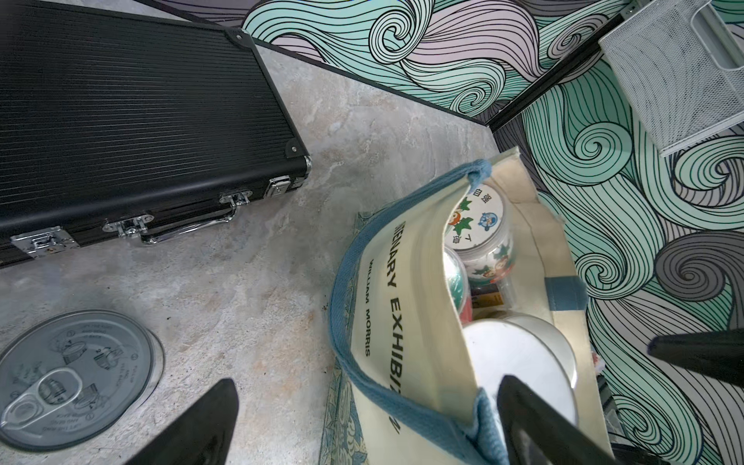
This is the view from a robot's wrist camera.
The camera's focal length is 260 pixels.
- From the wrist camera, does the tin can located at x=76, y=374 show up left or right of the gripper?
= left
